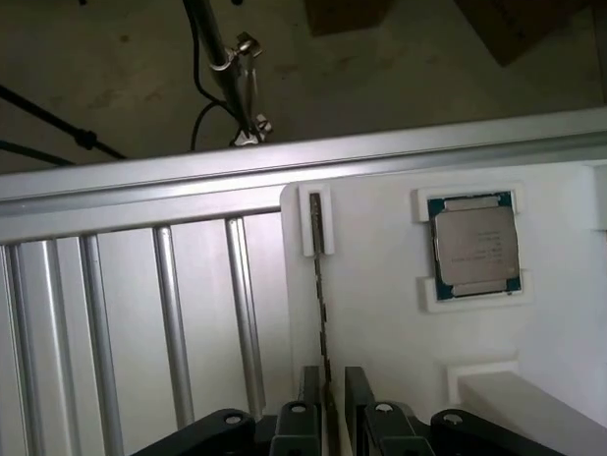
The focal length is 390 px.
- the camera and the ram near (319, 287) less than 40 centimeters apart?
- yes
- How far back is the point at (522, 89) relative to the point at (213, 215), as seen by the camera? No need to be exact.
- Something like 91 centimeters.
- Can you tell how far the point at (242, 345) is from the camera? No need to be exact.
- Looks like 21 centimeters.
